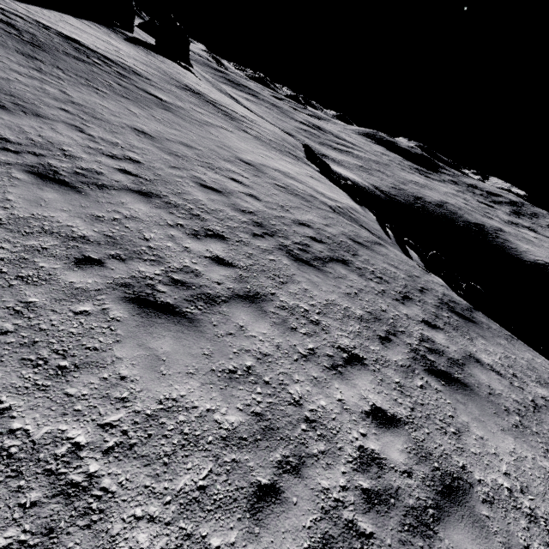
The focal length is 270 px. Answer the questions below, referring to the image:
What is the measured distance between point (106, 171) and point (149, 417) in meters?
6.52

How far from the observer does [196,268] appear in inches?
211

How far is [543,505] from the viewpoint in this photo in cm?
414

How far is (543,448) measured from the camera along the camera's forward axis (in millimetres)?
5207

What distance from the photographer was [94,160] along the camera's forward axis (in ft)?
23.8

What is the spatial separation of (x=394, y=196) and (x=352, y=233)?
74579 mm

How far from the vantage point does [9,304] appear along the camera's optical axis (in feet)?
11.0

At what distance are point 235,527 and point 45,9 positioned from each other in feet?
119

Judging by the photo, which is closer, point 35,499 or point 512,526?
point 35,499

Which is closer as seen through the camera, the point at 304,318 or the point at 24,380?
the point at 24,380

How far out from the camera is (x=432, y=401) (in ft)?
16.4

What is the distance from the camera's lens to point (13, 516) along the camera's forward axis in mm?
2096

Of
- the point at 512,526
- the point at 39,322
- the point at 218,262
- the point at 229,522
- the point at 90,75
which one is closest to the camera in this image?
the point at 229,522

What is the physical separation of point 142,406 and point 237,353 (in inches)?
56.3

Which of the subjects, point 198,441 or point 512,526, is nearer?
point 198,441

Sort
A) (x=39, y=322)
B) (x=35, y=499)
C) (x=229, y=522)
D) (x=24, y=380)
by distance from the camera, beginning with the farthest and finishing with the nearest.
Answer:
(x=39, y=322) > (x=24, y=380) > (x=229, y=522) > (x=35, y=499)

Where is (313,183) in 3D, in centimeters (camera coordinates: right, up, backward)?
(234, 547, -1644)

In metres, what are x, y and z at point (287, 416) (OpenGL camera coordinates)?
(0.18, -1.89, -3.65)

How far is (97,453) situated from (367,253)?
9.31 meters

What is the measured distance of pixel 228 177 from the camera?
34.8 ft

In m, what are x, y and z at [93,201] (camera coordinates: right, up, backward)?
(-3.82, 1.54, -5.77)

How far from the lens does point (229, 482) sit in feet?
9.23

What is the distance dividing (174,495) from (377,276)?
7.61 meters
